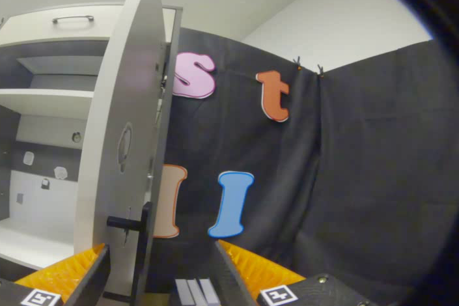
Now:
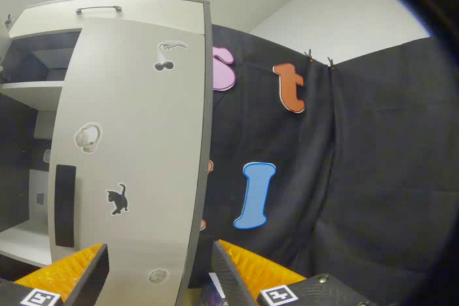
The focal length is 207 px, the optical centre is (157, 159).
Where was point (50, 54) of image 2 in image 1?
[32, 61]
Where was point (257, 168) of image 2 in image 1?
[234, 178]
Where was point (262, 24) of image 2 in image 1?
[254, 32]
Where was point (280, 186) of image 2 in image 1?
[258, 196]
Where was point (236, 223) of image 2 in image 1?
[211, 231]
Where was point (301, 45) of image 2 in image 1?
[290, 52]
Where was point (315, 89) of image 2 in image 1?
[301, 97]
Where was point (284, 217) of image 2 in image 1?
[263, 227]
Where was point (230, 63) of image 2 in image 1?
[210, 70]
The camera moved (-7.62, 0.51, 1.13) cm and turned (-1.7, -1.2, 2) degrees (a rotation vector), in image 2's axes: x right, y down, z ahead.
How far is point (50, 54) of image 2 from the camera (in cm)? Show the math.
Same point in image 1: (32, 61)
Lens distortion: too large to triangulate
Depth ≈ 49.5 cm
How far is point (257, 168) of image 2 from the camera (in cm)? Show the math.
Same point in image 1: (234, 178)
Lens distortion: too large to triangulate
Depth ≈ 73.7 cm
